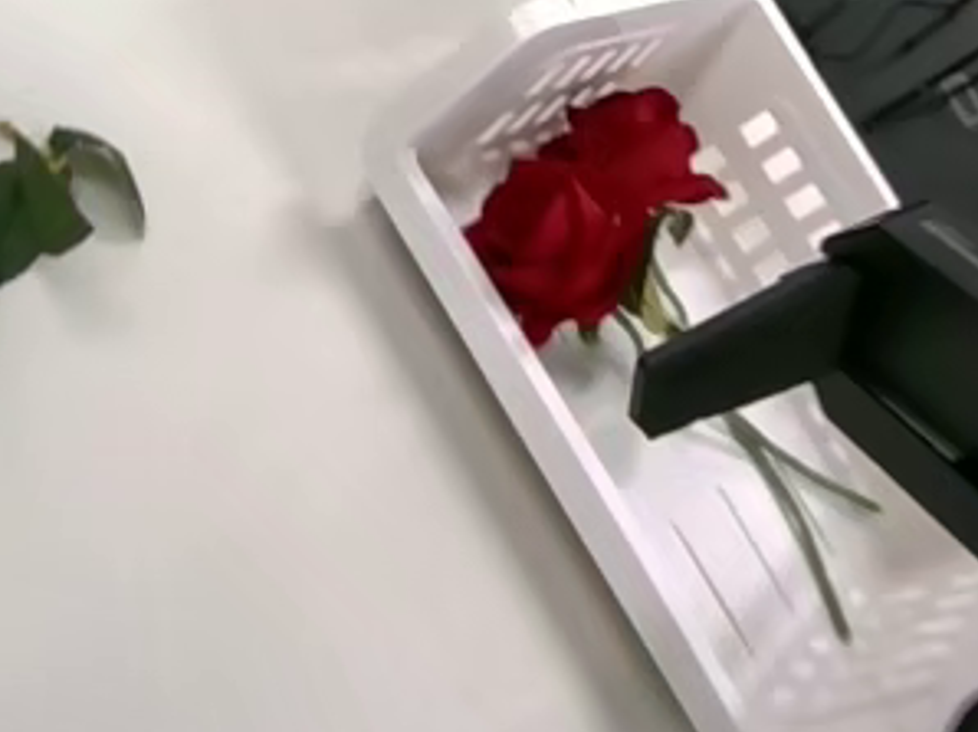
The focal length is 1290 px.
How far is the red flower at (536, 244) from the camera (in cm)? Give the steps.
Actual span ≈ 7.5 cm
Opposite edges: (484, 209), (619, 301)
Apparent span = √((619 − 484)² + (301 − 209)²) = 163 px
Depth = focal length × actual span / apparent span = 1290 × 7.5 / 163 = 59.4 cm
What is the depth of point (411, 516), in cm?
53.1
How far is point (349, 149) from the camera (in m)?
0.61
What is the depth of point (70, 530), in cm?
42.8
